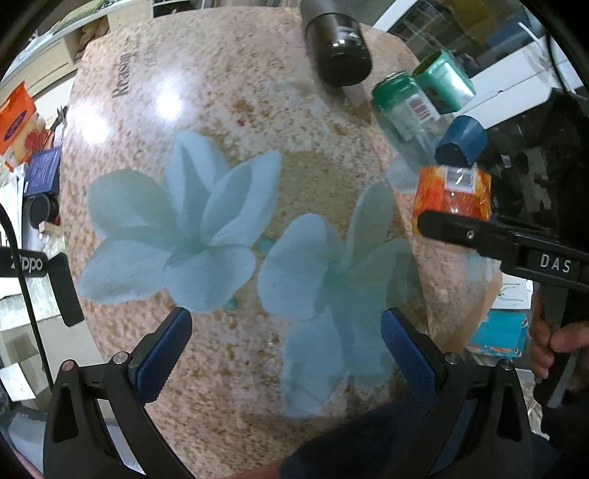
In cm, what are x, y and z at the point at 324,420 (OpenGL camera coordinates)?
(3.5, -18.0, -17.8)

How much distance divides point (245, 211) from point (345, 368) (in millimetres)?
172

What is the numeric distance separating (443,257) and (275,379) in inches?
10.04

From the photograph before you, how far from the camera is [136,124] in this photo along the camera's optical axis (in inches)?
5.89

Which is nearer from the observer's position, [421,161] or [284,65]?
[284,65]

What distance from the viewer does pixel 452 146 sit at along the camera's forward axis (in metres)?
0.234

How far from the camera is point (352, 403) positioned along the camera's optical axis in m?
0.190

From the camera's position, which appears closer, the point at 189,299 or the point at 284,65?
the point at 189,299

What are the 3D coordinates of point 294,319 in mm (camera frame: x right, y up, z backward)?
(4, -62, -180)

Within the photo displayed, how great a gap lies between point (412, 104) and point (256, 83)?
17.6 centimetres

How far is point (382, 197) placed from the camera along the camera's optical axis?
224 mm

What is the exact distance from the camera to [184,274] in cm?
15.6

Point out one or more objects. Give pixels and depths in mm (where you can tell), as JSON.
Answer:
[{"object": "black cylinder", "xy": [338, 51]}, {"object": "green lid", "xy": [393, 90], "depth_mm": 196}, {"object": "cup", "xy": [461, 140], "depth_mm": 226}, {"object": "green can", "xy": [443, 83], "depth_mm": 233}]

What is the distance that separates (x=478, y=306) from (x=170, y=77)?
0.554 m

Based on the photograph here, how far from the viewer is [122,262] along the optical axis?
0.140m

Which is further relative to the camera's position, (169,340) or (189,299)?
(189,299)

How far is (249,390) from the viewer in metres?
0.161

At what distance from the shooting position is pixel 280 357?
0.173 meters
